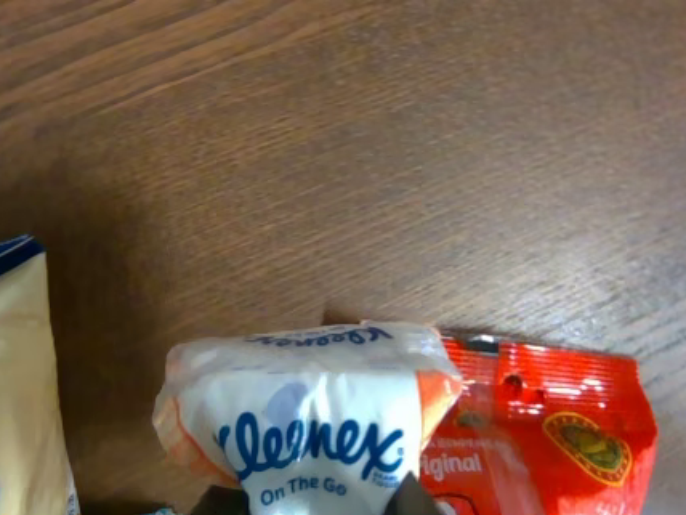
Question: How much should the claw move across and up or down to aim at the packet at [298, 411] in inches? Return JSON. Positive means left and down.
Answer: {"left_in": 0.1, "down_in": -0.9}

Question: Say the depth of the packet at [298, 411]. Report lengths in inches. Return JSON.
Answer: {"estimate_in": 3.0}

